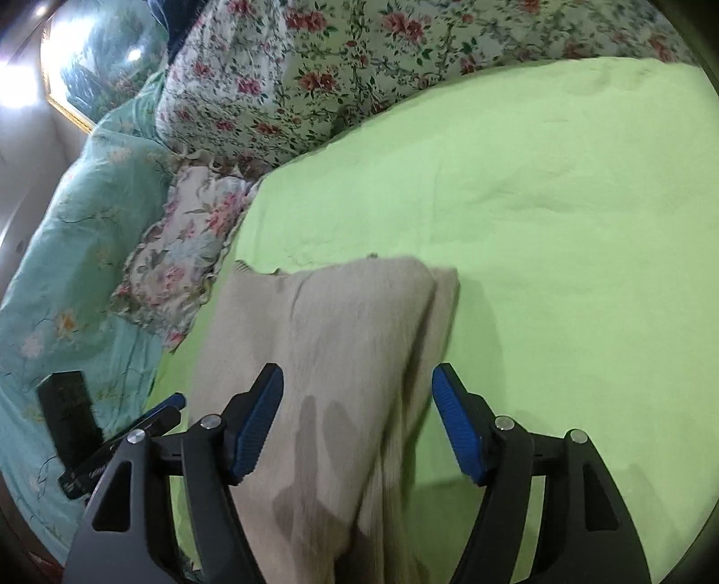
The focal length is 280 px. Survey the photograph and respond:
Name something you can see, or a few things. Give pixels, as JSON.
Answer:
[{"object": "pale teal cover", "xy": [76, 224]}]

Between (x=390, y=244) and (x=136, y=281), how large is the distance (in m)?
0.580

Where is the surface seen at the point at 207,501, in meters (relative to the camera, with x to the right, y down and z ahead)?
(-0.034, 0.046, 0.043)

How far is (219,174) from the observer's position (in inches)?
20.03

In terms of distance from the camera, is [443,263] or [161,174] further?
[161,174]

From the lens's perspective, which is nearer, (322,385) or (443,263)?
(322,385)

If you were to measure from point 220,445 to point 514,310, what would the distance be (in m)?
0.157

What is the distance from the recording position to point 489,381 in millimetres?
137

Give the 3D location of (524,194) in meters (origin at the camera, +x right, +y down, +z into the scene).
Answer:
(0.117, -0.073, 0.163)

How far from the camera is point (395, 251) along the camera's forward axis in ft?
0.730

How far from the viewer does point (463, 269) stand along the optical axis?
17.7 cm

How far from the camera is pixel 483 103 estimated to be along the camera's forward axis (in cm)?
20.8

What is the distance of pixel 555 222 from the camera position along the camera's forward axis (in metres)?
0.143

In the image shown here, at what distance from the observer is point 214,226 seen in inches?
19.35

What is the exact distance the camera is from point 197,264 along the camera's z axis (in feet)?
1.630

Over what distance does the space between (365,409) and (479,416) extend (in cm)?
6.4

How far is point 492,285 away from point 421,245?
0.067 metres
